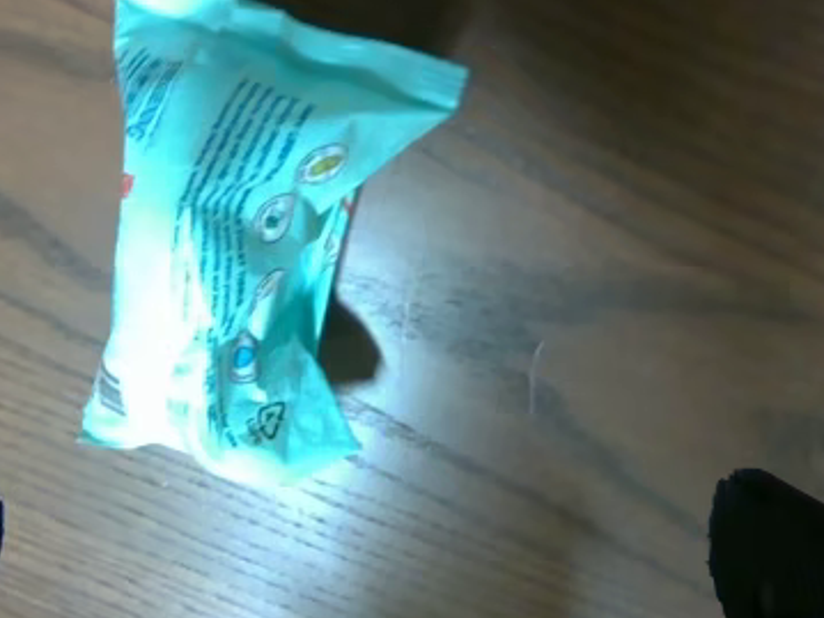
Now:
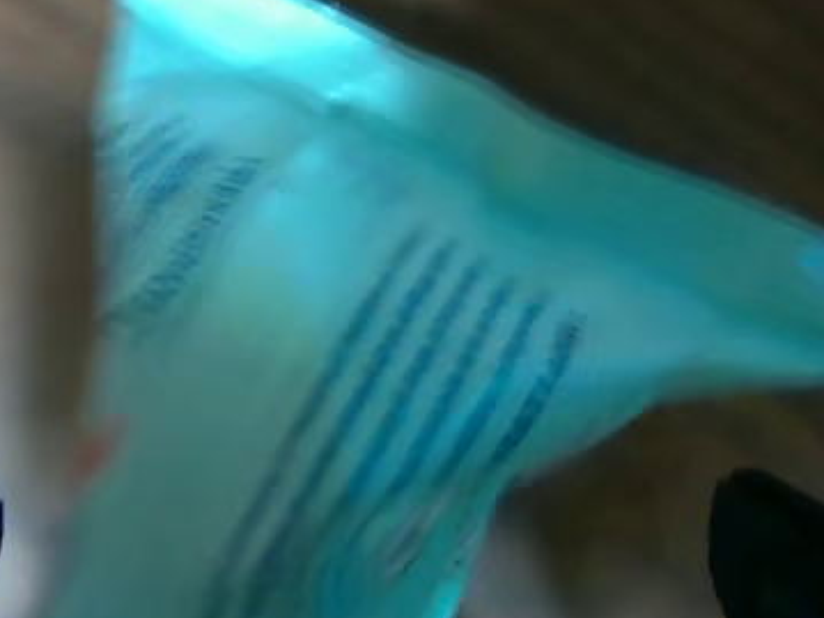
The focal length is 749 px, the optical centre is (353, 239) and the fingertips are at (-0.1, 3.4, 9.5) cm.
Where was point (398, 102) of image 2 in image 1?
[242, 26]
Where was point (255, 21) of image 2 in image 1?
out of view
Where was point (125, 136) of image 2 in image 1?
[124, 59]
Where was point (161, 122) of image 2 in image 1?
[139, 51]
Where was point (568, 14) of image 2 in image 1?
out of view
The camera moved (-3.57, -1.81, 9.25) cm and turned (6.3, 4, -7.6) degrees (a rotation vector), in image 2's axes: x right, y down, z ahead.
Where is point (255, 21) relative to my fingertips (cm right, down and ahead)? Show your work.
Match in image 1: out of view, so can't triangulate
Estimated depth ≈ 9.4 cm
Right of the camera = (x − centre x) × depth ÷ focal length = (255 − 353) × 9.4 ÷ 749 = -1.2 cm
Down from the camera = (y − centre y) × depth ÷ focal length = (21 − 239) × 9.4 ÷ 749 = -2.7 cm
From the fingertips = (right, down, depth) − fingertips = (-1.2, -2.7, 9.4) − (-0.1, 3.4, 9.5) = (-1.1, -6.1, -0.1) cm
Between the fingers? no
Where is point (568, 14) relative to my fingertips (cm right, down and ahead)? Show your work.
Match in image 1: out of view, so can't triangulate
Estimated depth ≈ 9.8 cm
Right of the camera = (x − centre x) × depth ÷ focal length = (568 − 353) × 9.8 ÷ 749 = 2.8 cm
Down from the camera = (y − centre y) × depth ÷ focal length = (14 − 239) × 9.8 ÷ 749 = -2.9 cm
From the fingertips = (right, down, depth) − fingertips = (2.8, -2.9, 9.8) − (-0.1, 3.4, 9.5) = (2.9, -6.3, 0.3) cm
Between the fingers? no
